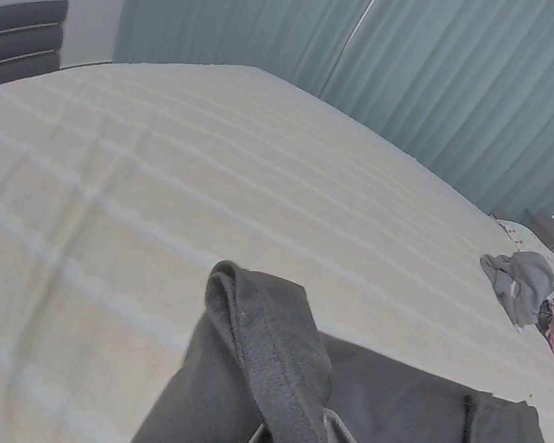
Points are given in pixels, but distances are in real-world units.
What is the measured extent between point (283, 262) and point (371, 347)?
4.72 inches

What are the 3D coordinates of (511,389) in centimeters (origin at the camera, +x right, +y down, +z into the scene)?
(33.8, 22.5, 23.3)

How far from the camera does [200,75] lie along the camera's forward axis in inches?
29.16

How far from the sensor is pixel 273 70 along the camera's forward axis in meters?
1.53

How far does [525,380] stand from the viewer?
10.19 inches

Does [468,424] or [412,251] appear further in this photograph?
[412,251]

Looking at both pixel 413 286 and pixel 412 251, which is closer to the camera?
pixel 413 286

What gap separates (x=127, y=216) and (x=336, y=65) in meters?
1.54

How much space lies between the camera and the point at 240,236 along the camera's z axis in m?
0.27

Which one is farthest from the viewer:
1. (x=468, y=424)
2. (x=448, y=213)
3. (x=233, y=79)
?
(x=233, y=79)

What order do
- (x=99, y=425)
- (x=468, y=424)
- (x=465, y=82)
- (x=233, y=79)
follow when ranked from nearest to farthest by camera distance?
1. (x=99, y=425)
2. (x=468, y=424)
3. (x=233, y=79)
4. (x=465, y=82)

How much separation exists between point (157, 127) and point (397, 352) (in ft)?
1.43

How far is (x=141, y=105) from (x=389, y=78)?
137.3cm

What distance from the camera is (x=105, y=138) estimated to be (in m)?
0.31

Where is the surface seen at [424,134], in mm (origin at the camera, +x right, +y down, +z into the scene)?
(836, -542, 1391)

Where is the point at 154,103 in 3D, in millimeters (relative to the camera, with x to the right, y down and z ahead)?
(-219, -217, 448)

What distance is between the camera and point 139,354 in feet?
0.47

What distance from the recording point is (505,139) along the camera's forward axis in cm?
120.6

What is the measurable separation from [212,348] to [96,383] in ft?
0.25

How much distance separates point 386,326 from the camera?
9.56 inches

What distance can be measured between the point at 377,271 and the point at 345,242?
56 millimetres

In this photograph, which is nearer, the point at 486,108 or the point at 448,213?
the point at 448,213

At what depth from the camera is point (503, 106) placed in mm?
1136
